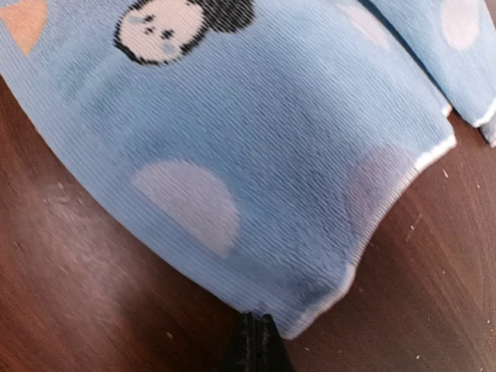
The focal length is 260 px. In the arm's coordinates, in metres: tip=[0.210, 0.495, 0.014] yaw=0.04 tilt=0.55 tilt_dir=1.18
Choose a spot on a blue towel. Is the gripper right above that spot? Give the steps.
Blue towel: pixel (250, 133)
Going straight down, the gripper lands at: (254, 323)
Gap right in the image ≈ -0.002 m
Gap up in the image ≈ 0.073 m
Image right, in the arm's axes = (cos(yaw), sin(yaw)) = (cos(0.04), sin(0.04)) = (0.999, 0.040)
Image up, in the arm's axes = (-sin(yaw), cos(yaw)) = (-0.040, 0.999)
Move = gap right × image right + gap up × image up = -0.002 × (0.999, 0.040) + 0.073 × (-0.040, 0.999) = (-0.005, 0.073) m
Target = tip + move = (0.210, 0.495) + (-0.005, 0.073) = (0.205, 0.568) m
Distance to move = √((-0.005)² + 0.073²) = 0.073 m
Lined up (within 0.02 m)? 0.073 ≥ 0.02, so no
